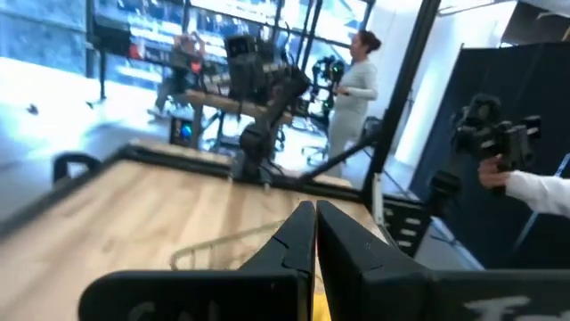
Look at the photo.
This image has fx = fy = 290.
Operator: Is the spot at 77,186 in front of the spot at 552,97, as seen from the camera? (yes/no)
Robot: Yes
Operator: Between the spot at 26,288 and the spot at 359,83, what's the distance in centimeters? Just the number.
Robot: 247.8
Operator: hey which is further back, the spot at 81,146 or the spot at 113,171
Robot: spot at 81,146
